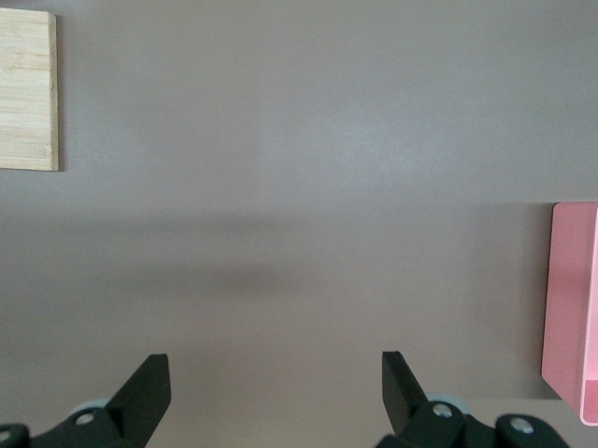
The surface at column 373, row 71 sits 556 millimeters from the camera.
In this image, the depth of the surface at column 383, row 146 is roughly 569 millimeters.
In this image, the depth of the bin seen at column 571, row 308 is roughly 528 millimeters.
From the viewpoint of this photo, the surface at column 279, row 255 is 594 millimeters away.
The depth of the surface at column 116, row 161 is 583 millimeters.
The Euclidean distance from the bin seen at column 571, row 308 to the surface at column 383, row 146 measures 368 millimeters.
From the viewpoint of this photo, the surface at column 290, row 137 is 571 millimeters away.
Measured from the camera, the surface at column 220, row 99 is 567 millimeters away.
